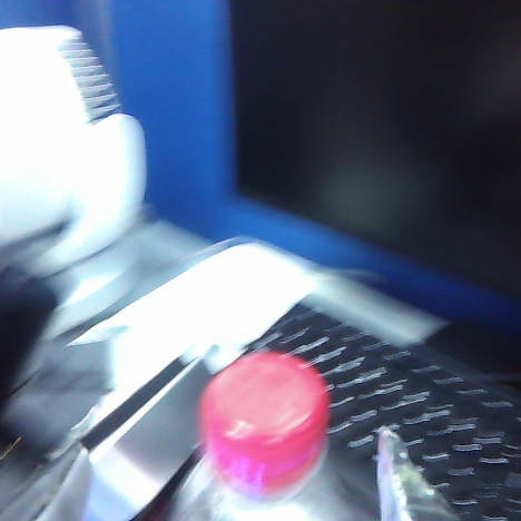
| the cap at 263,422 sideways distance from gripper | Right by 0.3 centimeters |
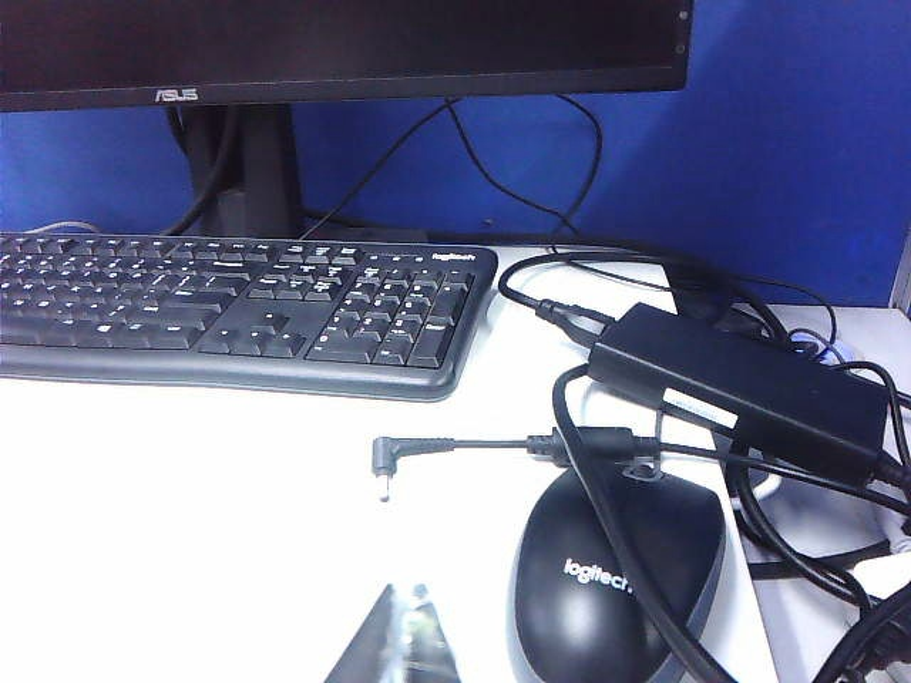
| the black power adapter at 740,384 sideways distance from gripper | Right by 13.6 centimeters |
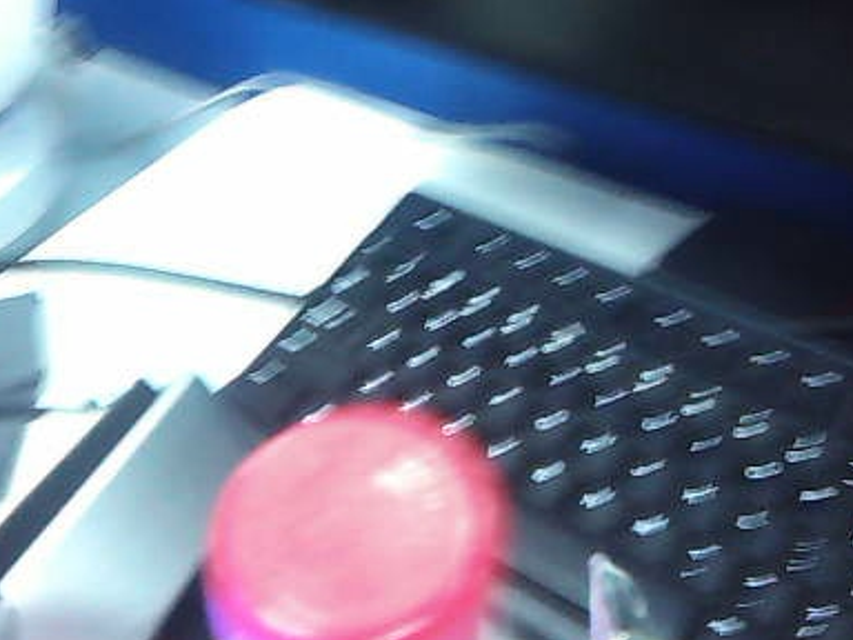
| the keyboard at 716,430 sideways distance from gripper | Right by 11.9 centimeters |
